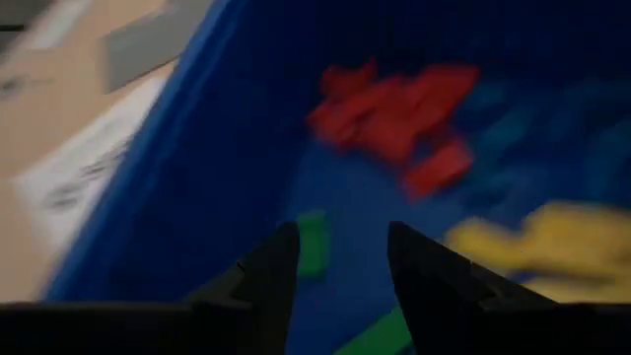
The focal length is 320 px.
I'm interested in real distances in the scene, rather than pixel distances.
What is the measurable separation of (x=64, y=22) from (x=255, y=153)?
0.820m

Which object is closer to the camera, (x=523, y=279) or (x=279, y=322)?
(x=279, y=322)

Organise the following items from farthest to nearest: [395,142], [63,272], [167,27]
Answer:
1. [167,27]
2. [395,142]
3. [63,272]

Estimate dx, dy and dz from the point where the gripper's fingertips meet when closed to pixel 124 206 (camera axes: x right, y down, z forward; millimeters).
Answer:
(-120, -4, 71)

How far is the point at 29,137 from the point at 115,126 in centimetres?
22.1

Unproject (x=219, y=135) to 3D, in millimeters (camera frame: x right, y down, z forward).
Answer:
(-76, -34, 246)

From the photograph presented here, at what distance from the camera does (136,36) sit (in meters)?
0.666

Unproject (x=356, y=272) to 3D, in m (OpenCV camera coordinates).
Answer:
(0.039, 0.094, 0.325)

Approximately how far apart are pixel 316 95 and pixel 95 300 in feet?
1.078

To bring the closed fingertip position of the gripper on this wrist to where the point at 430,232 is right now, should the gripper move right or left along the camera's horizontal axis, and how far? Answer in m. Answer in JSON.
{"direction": "right", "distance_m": 0.106}

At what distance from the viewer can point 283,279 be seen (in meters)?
0.076

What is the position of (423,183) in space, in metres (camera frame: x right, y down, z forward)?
(0.115, 0.004, 0.346)

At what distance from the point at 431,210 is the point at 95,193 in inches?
17.31

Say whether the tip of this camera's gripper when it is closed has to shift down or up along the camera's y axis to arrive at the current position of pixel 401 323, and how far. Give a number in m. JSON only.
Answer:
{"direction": "down", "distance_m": 0.108}

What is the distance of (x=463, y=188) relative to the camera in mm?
340

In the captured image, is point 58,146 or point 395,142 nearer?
point 395,142

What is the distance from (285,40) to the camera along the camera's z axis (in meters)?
0.325

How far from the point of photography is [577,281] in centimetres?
26.7

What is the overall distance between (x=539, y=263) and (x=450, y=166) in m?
0.118

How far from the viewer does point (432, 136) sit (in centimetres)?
36.7

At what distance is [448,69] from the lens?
379 millimetres

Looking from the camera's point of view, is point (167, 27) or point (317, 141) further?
point (167, 27)

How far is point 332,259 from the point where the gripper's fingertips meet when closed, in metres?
0.236

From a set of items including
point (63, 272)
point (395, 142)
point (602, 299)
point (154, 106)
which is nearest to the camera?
point (63, 272)

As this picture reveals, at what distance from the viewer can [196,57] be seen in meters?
0.222

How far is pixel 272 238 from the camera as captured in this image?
8.9 cm

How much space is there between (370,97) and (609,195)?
0.262 meters
